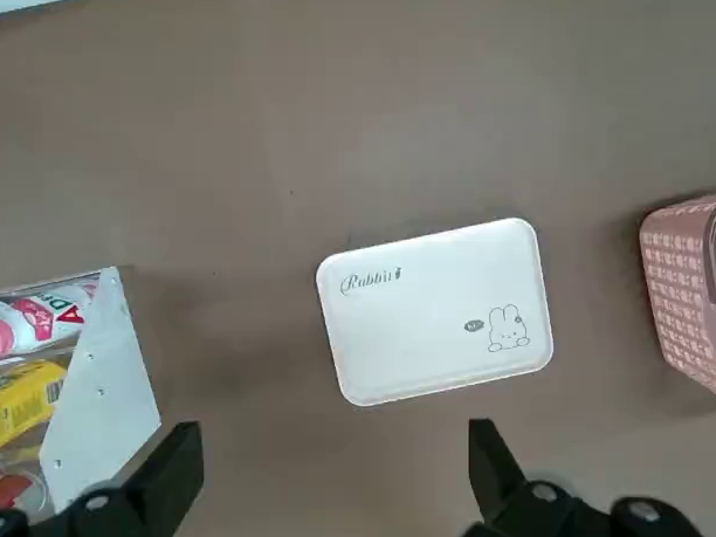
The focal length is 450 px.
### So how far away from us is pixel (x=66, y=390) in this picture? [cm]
Approximately 47.7cm.

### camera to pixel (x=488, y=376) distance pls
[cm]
Approximately 64.4cm.

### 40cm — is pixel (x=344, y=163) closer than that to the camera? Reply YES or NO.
NO.

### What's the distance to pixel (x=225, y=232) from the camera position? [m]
Approximately 0.619m.

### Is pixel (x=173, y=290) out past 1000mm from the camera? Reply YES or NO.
NO.

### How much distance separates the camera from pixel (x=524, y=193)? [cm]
Approximately 61.4cm.

